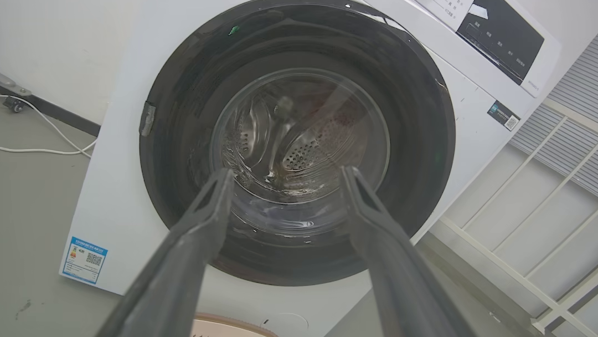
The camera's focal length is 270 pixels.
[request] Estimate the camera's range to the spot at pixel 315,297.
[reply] approximately 619 mm
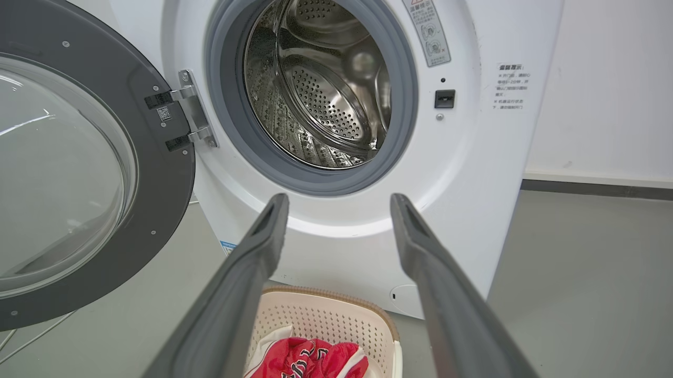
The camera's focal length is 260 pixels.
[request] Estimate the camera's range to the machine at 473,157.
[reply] approximately 321 mm
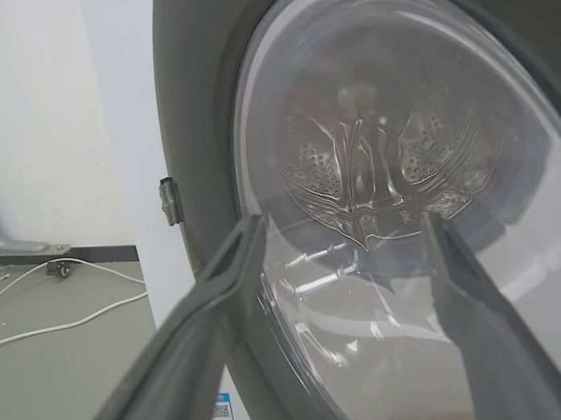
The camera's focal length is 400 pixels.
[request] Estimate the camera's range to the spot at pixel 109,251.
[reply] approximately 1219 mm
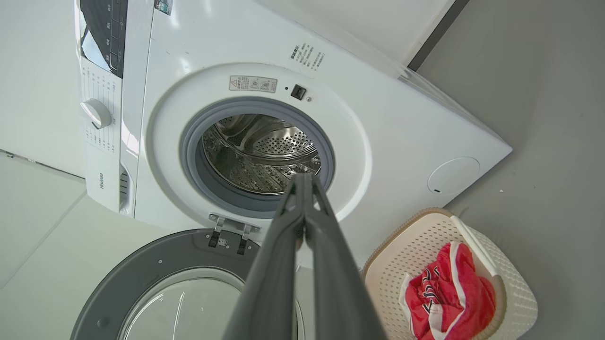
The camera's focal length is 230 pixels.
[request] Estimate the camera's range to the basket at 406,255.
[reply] approximately 569 mm
